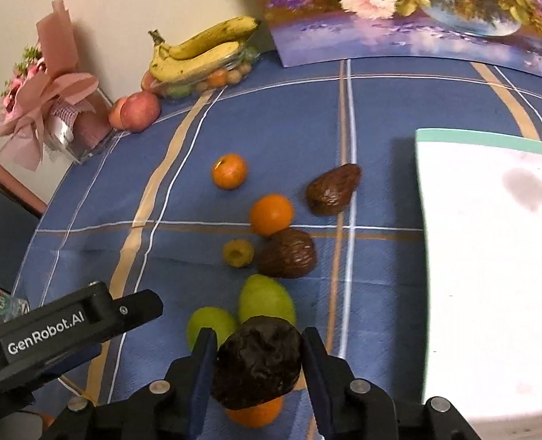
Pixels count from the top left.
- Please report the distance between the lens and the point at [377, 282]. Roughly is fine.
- Roughly 18 centimeters.
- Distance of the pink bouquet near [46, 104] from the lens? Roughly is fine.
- That's 33 centimeters.
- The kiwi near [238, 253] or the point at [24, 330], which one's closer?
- Pretty sure it's the point at [24, 330].
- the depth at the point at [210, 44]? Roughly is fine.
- Roughly 38 centimeters from the viewpoint.
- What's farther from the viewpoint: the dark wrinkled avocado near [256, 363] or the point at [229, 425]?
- My answer is the point at [229, 425].
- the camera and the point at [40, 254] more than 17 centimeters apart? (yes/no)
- Yes.
